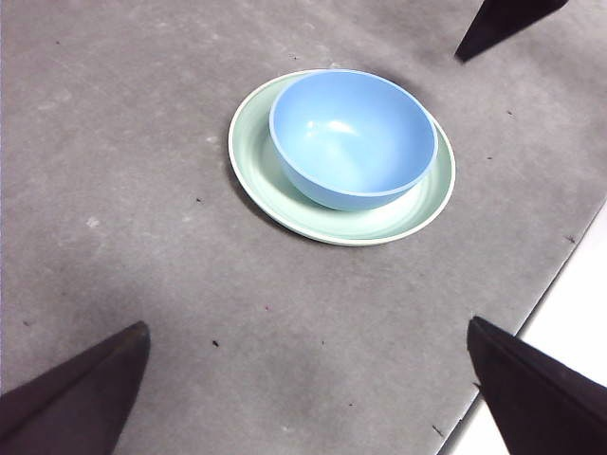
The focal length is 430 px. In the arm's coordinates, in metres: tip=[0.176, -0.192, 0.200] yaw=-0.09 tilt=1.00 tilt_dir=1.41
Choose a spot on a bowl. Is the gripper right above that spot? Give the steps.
Bowl: pixel (351, 137)
Spot straight below the gripper: (284, 449)
Gap right in the picture ≈ 0.053 m
Gap up in the picture ≈ 0.259 m
Picture right, in the arm's axes = (cos(yaw), sin(yaw)) = (cos(-0.09), sin(-0.09)) = (0.996, -0.090)
Picture up, in the arm's axes = (-sin(yaw), cos(yaw)) = (0.090, 0.996)
Move = gap right × picture right + gap up × picture up = 0.053 × (0.996, -0.090) + 0.259 × (0.090, 0.996) = (0.076, 0.253) m
Goal = tip + move = (0.176, -0.192) + (0.076, 0.253) = (0.252, 0.061) m
Distance to move = √(0.076² + 0.253²) = 0.264 m
Lined up (within 0.02 m)? 0.264 ≥ 0.02, so no
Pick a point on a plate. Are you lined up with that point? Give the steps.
Plate: pixel (261, 174)
Spot straight below the gripper: (284, 449)
Gap right in the picture ≈ -0.027 m
Gap up in the picture ≈ 0.204 m
Picture right, in the arm's axes = (cos(yaw), sin(yaw)) = (cos(-0.09), sin(-0.09)) = (0.996, -0.090)
Picture up, in the arm's axes = (-sin(yaw), cos(yaw)) = (0.090, 0.996)
Move = gap right × picture right + gap up × picture up = -0.027 × (0.996, -0.090) + 0.204 × (0.090, 0.996) = (-0.009, 0.206) m
Goal = tip + move = (0.176, -0.192) + (-0.009, 0.206) = (0.167, 0.014) m
Distance to move = √((-0.009)² + 0.206²) = 0.206 m
Lined up (within 0.02 m)? 0.206 ≥ 0.02, so no
